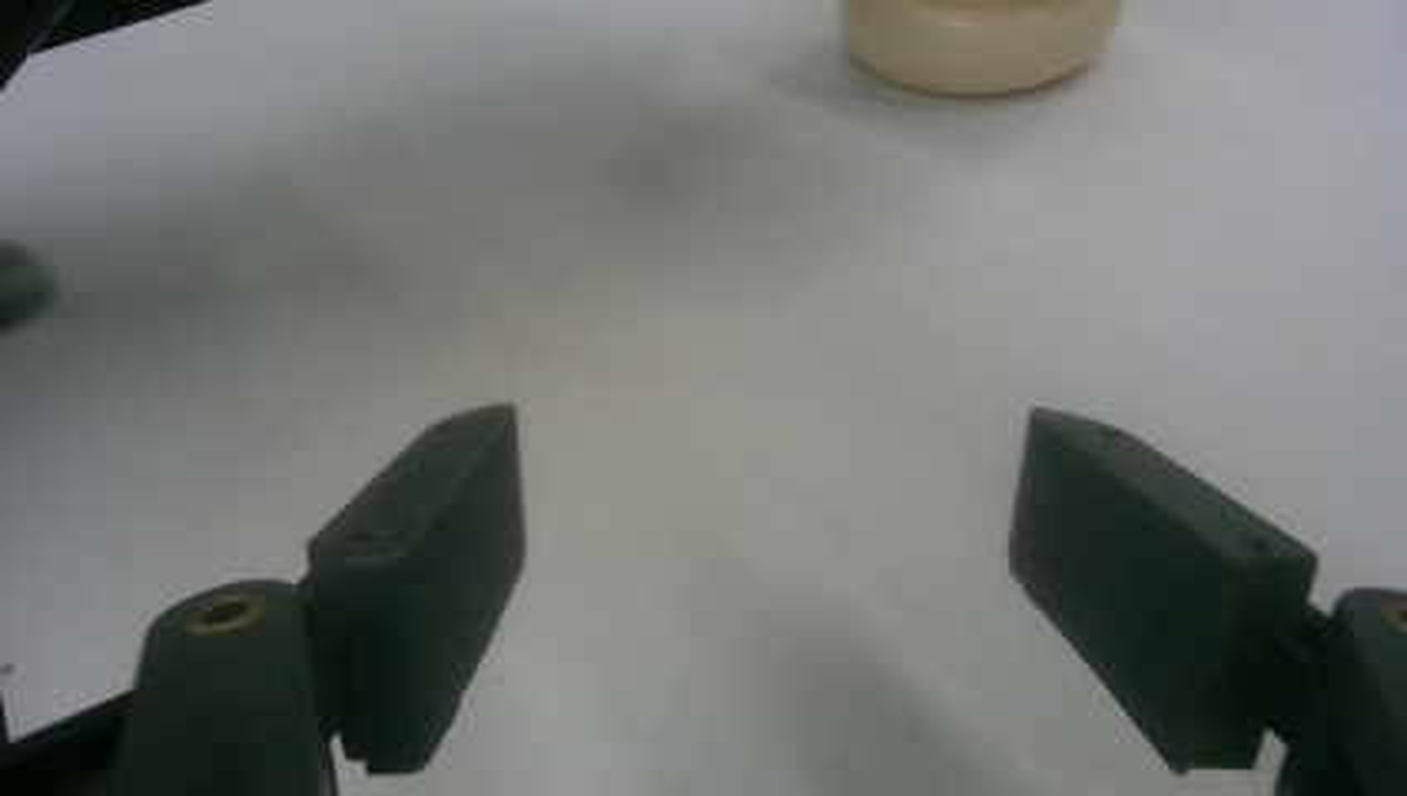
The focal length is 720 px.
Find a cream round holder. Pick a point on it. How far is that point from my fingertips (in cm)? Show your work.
Where the fingertips would meet: pixel (759, 439), depth ≈ 11.2 cm
Cream round holder: pixel (940, 44), depth ≈ 25.6 cm
Ahead = object depth - fingertip depth = 25.6 - 11.2 = 14.4 cm
Right of the fingertips ≈ 7.6 cm
Down from the fingertips ≈ -13.2 cm
Total distance = √(ahead² + right² + down²) = √(14.4² + 7.6² + (-13.2)²) = 21.0 cm
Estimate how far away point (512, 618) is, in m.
0.15
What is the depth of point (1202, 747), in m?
0.07
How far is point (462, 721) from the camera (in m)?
0.14
